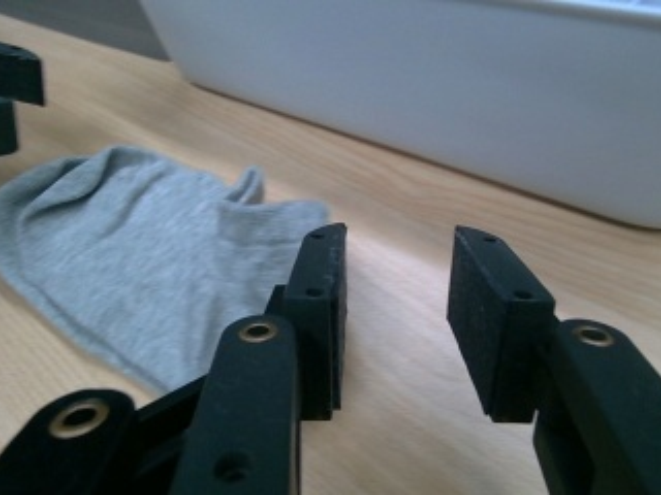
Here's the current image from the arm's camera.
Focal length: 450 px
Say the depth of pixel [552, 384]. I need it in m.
0.066 m
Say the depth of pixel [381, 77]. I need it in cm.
17.7 cm
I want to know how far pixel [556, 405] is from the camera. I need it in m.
0.066 m
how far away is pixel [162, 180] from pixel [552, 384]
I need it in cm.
18.4 cm
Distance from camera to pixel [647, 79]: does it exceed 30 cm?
no
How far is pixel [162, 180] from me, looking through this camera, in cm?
20.6 cm
